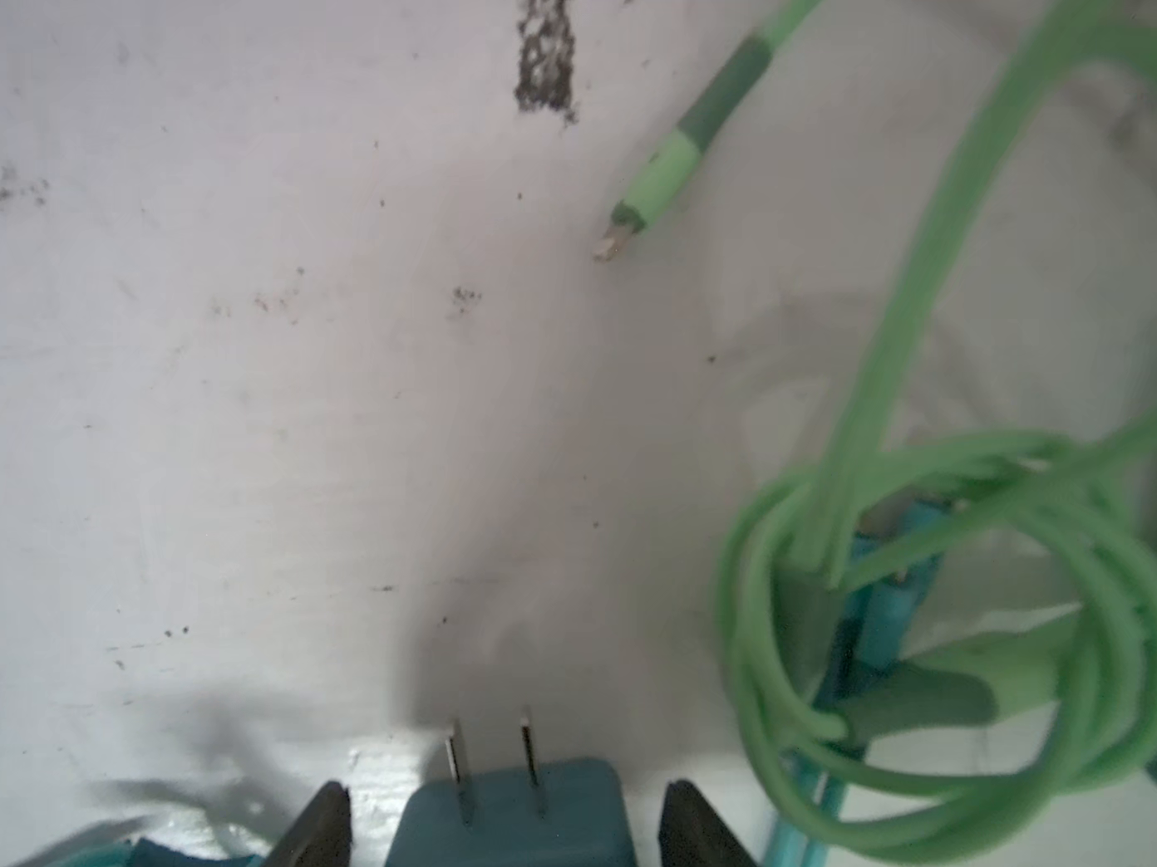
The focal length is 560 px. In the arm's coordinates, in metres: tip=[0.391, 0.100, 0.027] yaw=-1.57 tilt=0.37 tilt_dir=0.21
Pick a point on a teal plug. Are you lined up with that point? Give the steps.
Teal plug: at (513, 849)
Going straight down, the gripper lands at: (503, 809)
Offset right in the picture ≈ 0.002 m
Offset up in the picture ≈ -0.003 m
Picture right, in the arm's axes = (cos(yaw), sin(yaw)) = (cos(-1.57), sin(-1.57)) = (0.001, -1.000)
Picture up, in the arm's axes = (-sin(yaw), cos(yaw)) = (1.000, 0.001)
Move = offset right * picture right + offset up * picture up = 0.002 * (0.001, -1.000) + (-0.003) * (1.000, 0.001) = (-0.003, -0.002) m
Target = tip + move = (0.391, 0.100) + (-0.003, -0.002) = (0.388, 0.098) m
Distance to move = sqrt((-0.003)^2 + (-0.002)^2) = 0.004 m
Lined up (within 0.02 m)? 0.004 < 0.02, so yes
